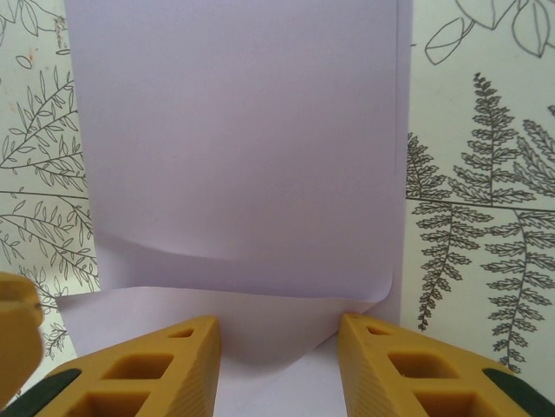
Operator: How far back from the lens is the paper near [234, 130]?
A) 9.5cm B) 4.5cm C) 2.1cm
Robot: A
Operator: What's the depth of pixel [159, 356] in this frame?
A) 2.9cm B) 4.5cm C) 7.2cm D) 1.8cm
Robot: C
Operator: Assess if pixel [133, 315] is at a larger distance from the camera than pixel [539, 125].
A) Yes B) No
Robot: A
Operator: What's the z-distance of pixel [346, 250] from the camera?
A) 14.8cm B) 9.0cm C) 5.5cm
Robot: B
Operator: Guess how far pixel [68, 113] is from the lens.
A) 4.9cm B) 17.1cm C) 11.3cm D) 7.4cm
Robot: C
